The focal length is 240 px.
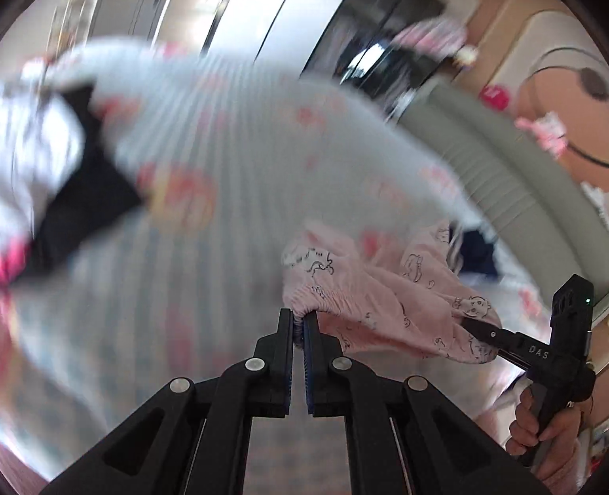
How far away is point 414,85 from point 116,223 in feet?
8.338

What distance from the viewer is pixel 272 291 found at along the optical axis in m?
0.271

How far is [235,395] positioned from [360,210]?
476 mm

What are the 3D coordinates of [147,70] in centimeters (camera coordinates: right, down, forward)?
(-53.8, -62.5, 54.4)

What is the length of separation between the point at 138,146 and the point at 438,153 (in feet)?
4.076

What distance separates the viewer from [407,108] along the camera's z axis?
1.288m

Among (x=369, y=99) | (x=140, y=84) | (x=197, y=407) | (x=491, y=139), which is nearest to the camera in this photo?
(x=197, y=407)

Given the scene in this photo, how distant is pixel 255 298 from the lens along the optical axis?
0.253 metres

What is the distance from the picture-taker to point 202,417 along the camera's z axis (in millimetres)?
59

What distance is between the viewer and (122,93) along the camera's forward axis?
16.68 inches

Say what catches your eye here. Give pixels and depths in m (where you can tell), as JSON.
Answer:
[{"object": "grey padded headboard", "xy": [511, 177]}, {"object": "dark navy garment", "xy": [475, 256], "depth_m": 0.459}, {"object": "pink pyjama garment", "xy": [380, 307]}, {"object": "bed", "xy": [230, 212], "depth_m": 0.331}]

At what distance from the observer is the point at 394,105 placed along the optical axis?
133.8 cm

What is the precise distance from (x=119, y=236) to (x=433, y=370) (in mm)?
444

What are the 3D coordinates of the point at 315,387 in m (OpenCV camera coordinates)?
(0.004, 0.046, 0.071)

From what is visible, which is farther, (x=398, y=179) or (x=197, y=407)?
(x=398, y=179)

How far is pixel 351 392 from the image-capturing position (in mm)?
65

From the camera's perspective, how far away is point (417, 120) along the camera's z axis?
121.1cm

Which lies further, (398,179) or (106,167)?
(398,179)
